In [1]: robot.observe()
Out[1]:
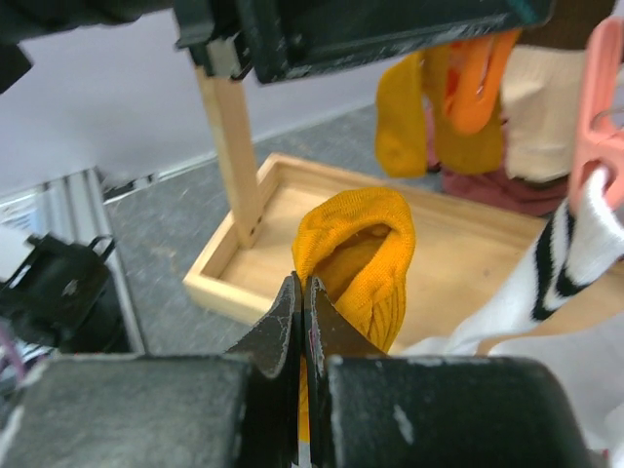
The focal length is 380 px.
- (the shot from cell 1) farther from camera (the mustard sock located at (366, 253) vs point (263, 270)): point (263, 270)
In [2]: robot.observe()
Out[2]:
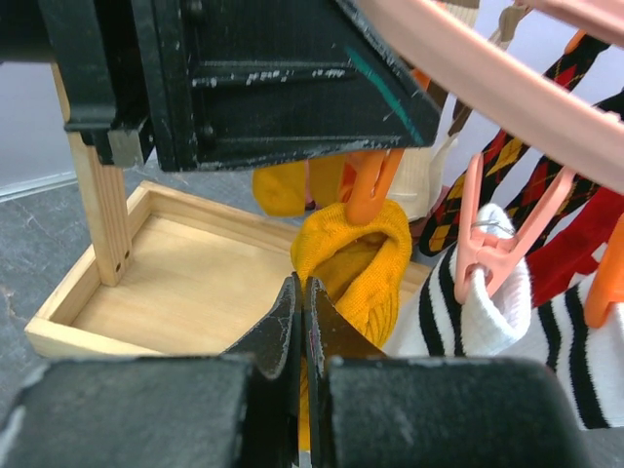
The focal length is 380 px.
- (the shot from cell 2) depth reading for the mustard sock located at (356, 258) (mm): 161
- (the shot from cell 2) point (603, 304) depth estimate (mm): 151
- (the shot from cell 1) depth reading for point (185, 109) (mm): 637
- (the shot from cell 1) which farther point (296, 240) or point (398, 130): point (398, 130)
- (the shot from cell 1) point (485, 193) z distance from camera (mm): 543
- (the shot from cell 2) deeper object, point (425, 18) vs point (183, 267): point (183, 267)
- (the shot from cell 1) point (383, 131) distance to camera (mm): 428
